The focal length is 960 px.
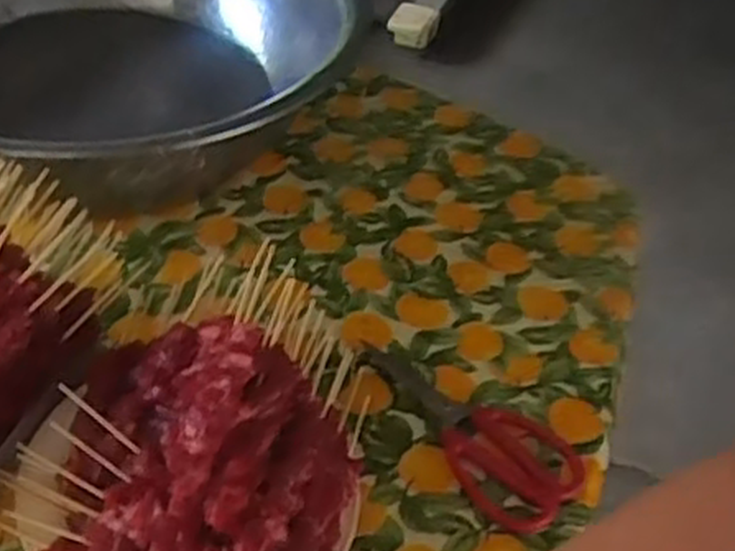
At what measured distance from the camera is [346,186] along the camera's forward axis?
1.065 meters

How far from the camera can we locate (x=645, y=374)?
6.515 feet

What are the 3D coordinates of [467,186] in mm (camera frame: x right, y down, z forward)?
(111, -100, 1088)

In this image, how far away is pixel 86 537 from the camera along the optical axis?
0.645m

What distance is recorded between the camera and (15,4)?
119.8 cm

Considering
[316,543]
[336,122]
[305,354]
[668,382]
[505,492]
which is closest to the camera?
[316,543]

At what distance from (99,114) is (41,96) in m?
0.075

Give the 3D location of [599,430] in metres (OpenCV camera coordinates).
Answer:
(0.199, 0.134, 0.856)

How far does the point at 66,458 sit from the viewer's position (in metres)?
0.676

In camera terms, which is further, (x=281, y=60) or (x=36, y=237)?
(x=281, y=60)

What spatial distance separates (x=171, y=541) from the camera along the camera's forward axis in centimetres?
63.6

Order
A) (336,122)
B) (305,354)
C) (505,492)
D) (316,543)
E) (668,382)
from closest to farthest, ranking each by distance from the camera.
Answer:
(316,543)
(505,492)
(305,354)
(336,122)
(668,382)

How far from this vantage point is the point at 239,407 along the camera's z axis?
2.194 feet

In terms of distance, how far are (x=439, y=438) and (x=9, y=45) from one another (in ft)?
2.375

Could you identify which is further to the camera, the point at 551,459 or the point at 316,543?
the point at 551,459

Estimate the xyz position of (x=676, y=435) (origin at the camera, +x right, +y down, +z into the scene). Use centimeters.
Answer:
(62.8, 32.5, 203.6)

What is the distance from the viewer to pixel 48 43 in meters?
1.168

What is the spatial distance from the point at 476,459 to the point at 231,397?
9.35 inches

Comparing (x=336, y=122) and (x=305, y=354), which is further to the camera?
(x=336, y=122)

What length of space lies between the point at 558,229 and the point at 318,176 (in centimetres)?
26.7

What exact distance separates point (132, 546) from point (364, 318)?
344 millimetres

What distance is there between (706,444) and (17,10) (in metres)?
1.613

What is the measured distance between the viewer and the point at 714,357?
2.057 m
